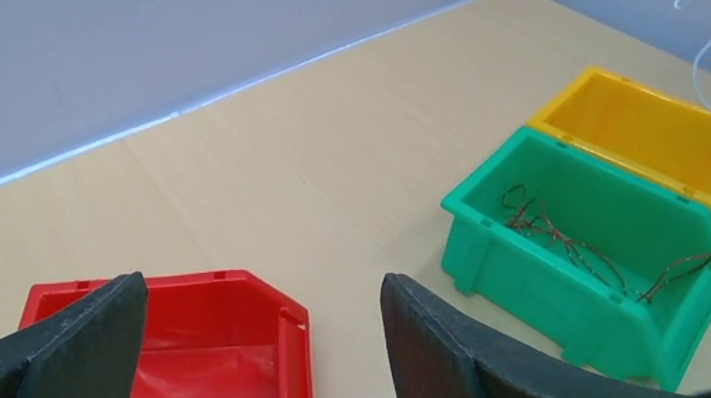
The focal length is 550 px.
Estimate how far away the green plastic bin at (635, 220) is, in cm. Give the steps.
Actual size: about 13.3 cm
Edges: (544, 333), (619, 169)
Apparent size = sqrt((619 - 544)^2 + (333 - 169)^2) = 180 px
Distance = focal length * actual size / apparent size = 550 * 13.3 / 180 = 40.6 cm
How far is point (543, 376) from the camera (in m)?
0.077
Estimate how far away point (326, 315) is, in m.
0.416
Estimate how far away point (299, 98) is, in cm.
60.6
